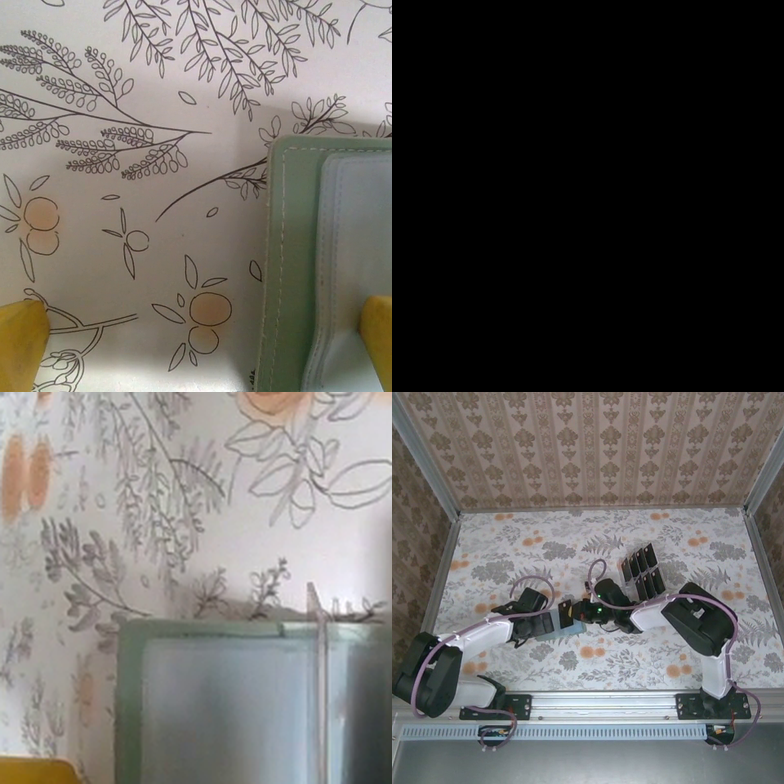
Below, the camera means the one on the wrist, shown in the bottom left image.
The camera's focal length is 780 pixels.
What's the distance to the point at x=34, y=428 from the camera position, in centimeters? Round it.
33

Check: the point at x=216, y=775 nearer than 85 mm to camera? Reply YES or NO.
NO

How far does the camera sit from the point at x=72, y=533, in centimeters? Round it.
29

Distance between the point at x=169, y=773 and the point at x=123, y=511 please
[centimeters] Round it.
9

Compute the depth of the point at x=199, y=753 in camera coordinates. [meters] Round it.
0.17

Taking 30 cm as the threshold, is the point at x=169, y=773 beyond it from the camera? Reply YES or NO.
NO

